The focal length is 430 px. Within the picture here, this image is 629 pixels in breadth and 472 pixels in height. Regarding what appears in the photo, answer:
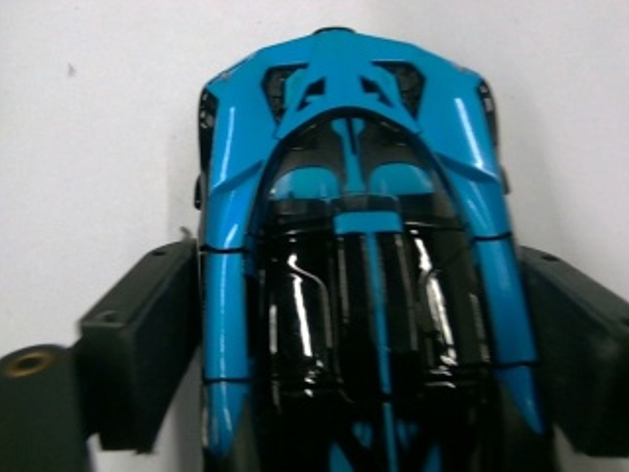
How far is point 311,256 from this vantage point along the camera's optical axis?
7.0 cm

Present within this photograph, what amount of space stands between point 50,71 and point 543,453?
15.1 cm

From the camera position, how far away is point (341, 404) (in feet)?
0.199

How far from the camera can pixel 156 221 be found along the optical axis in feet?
0.362

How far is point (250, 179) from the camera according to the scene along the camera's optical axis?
0.089 m

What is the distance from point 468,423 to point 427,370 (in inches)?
0.46

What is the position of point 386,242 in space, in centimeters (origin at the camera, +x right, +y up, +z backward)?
(1.2, -0.1, -7.1)

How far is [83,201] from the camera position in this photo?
4.40 inches

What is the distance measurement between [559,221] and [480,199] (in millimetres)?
37

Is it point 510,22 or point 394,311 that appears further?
point 510,22

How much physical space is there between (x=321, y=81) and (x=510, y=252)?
5.6cm

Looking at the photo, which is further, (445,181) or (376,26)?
(376,26)

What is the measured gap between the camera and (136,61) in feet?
0.413

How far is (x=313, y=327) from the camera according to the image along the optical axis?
65 millimetres

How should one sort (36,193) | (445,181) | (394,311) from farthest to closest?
1. (36,193)
2. (445,181)
3. (394,311)

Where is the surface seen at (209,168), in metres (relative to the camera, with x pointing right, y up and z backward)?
(-0.022, 0.014, -0.091)

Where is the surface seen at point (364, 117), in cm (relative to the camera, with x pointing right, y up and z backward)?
(1.1, 2.7, -9.6)

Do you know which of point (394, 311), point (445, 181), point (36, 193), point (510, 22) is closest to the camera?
point (394, 311)

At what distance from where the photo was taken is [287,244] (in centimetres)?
7.6

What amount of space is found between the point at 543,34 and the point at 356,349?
0.123m

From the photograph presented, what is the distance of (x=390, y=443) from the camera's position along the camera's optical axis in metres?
0.062

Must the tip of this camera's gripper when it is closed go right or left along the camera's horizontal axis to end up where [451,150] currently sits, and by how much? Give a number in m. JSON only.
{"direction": "right", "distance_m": 0.023}

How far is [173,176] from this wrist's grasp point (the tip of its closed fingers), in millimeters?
50

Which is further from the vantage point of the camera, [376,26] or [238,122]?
[376,26]

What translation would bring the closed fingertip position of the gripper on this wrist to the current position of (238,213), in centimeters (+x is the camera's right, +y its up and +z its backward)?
(-2.1, 1.1, 2.6)

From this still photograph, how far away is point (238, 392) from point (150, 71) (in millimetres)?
101

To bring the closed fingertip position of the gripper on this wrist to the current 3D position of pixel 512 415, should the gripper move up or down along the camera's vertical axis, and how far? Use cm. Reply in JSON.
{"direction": "down", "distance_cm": 2.1}
